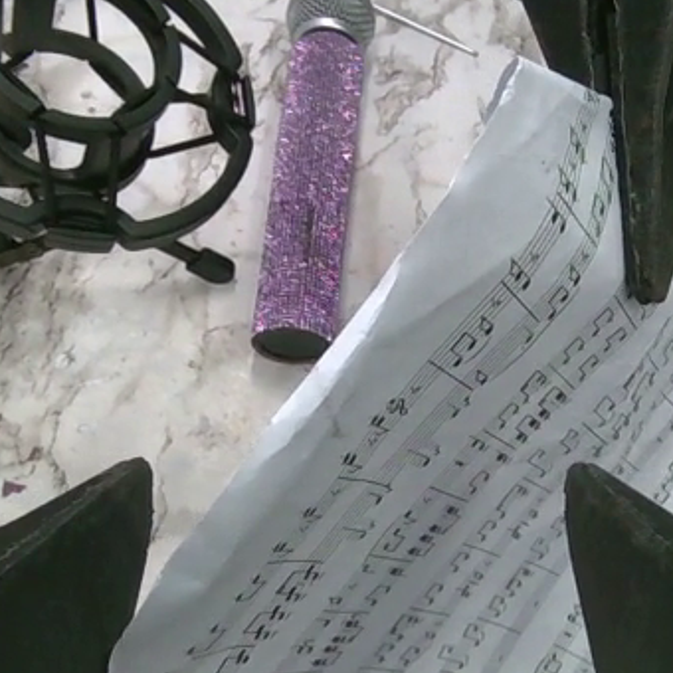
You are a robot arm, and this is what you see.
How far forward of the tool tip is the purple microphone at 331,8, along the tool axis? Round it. 35 cm from the fingertips.
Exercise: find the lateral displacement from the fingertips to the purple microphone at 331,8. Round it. It's 3 cm left.
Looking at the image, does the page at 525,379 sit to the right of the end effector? yes
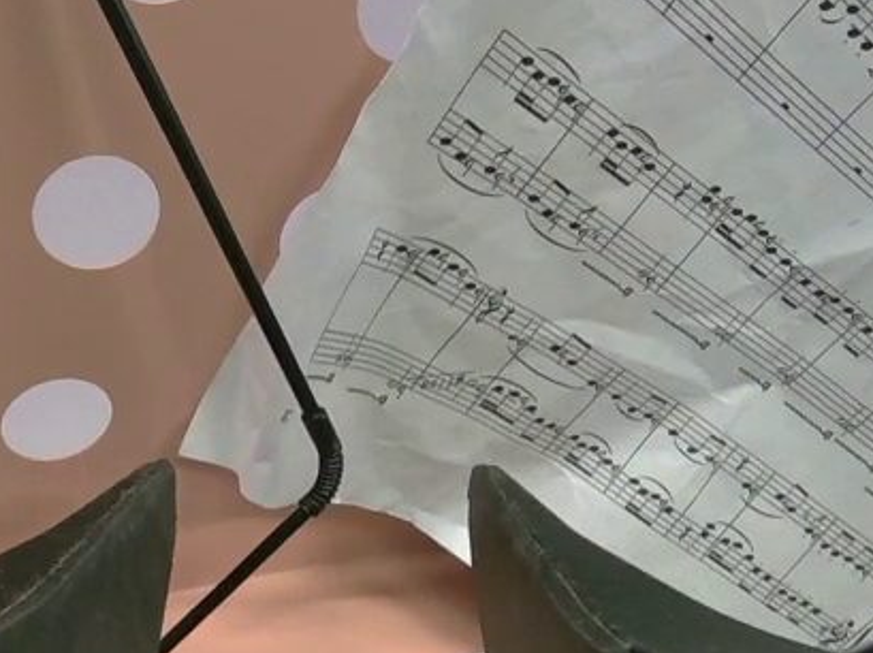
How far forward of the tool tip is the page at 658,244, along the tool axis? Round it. 5 cm from the fingertips.
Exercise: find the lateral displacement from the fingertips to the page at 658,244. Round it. It's 7 cm right.
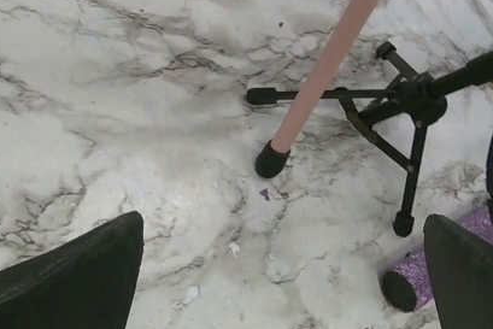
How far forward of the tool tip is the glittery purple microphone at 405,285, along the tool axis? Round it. 8 cm from the fingertips.
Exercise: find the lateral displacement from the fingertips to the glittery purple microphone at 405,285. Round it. It's 8 cm right.
